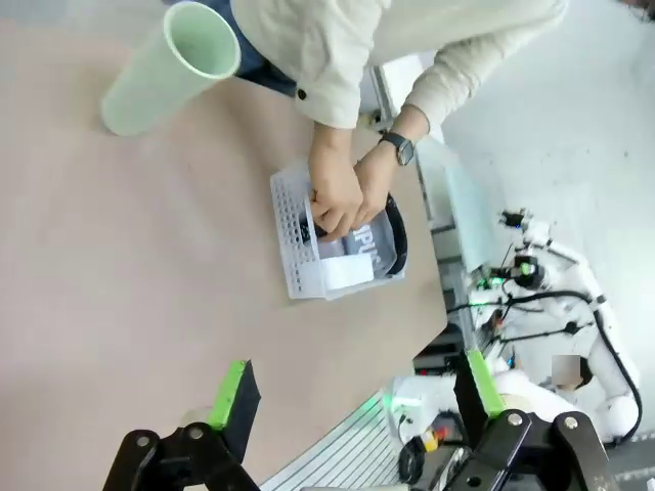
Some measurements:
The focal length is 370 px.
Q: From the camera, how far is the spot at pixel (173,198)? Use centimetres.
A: 41.7 cm
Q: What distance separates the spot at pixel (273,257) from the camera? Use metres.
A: 0.543 m
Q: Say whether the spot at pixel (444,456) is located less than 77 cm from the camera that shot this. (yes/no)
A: no
